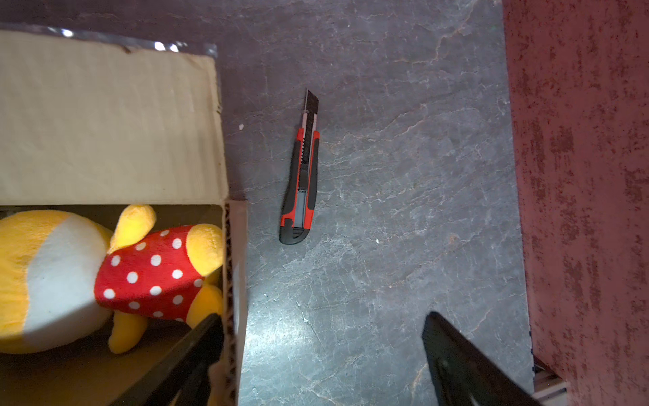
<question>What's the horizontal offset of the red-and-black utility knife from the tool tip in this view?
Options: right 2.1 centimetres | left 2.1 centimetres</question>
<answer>left 2.1 centimetres</answer>
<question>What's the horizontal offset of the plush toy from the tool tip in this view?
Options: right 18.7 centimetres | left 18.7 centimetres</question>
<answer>left 18.7 centimetres</answer>
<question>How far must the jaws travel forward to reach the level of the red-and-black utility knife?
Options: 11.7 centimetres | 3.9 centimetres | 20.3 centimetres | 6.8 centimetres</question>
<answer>20.3 centimetres</answer>
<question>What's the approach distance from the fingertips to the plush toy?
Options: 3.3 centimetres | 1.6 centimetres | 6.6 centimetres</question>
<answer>6.6 centimetres</answer>
